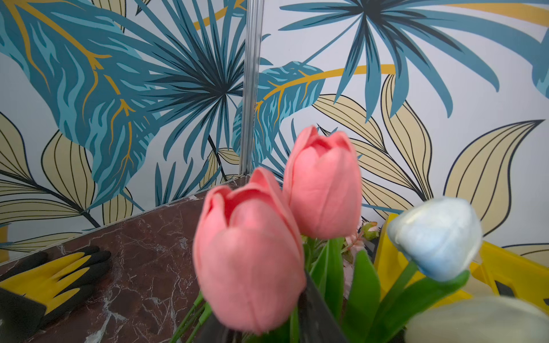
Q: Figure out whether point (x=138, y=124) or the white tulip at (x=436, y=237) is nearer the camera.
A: It's the white tulip at (x=436, y=237).
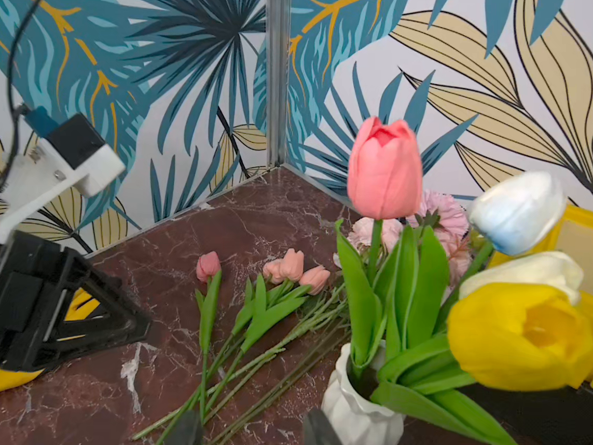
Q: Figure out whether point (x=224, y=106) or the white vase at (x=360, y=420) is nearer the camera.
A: It's the white vase at (x=360, y=420).
